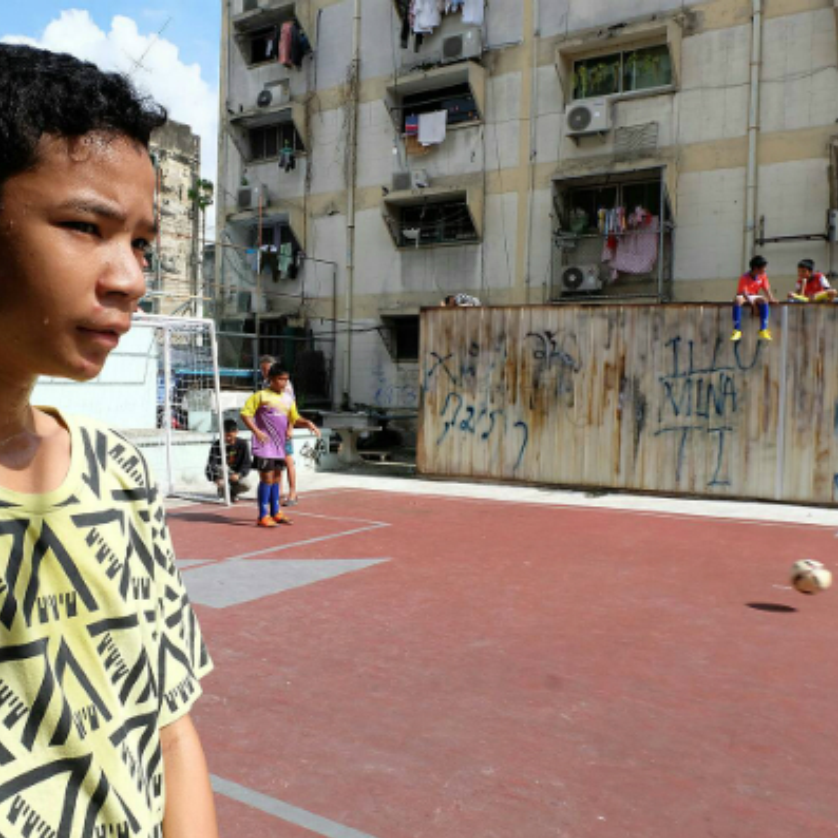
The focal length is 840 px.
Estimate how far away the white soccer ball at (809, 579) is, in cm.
648.0
